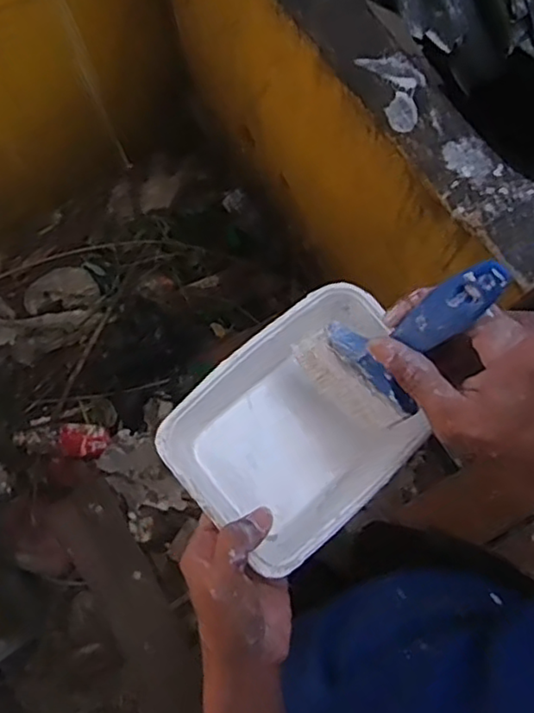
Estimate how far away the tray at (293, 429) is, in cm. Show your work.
Opposite edges: (182, 486), (385, 311)
Actual span across the view ≈ 17.8 cm
Apparent span = √((385 - 182)² + (486 - 311)²) = 268 px
Focal length ≈ 640 px
Depth = focal length × actual span / apparent span = 640 × 17.8 / 268 = 42.5 cm
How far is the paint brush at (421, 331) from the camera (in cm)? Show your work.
Opposite edges: (299, 364), (510, 277)
Actual span across the view ≈ 12.6 cm
Apparent span = √((510 - 299)² + (364 - 277)²) = 228 px
Depth = focal length × actual span / apparent span = 640 × 12.6 / 228 = 35.4 cm
